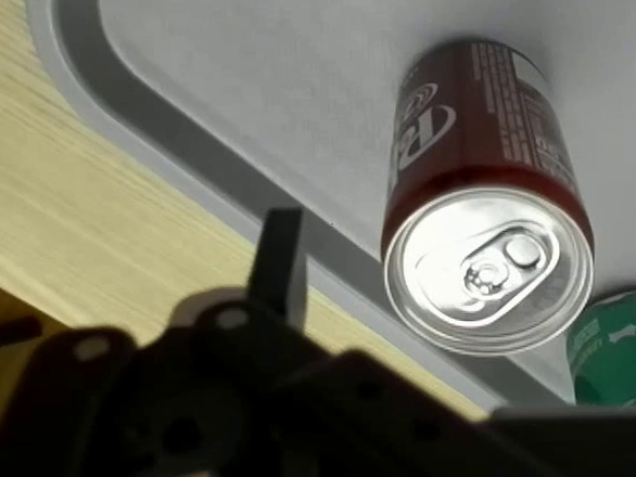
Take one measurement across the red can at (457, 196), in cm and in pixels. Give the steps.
Actual size ≈ 5.1 cm
Opposite edges: (388, 196), (581, 196)
Size in the image = 581 − 388 = 193 px
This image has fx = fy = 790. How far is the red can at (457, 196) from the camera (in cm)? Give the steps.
Distance from the camera = focal length × actual size / size in the image = 790 × 5.1 / 193 = 20.9 cm
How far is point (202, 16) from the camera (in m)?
0.29
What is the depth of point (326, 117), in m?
0.31
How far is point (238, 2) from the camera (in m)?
0.29
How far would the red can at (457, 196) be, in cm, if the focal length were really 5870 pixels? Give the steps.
Distance from the camera = focal length × actual size / size in the image = 5870 × 5.1 / 193 = 155.1 cm
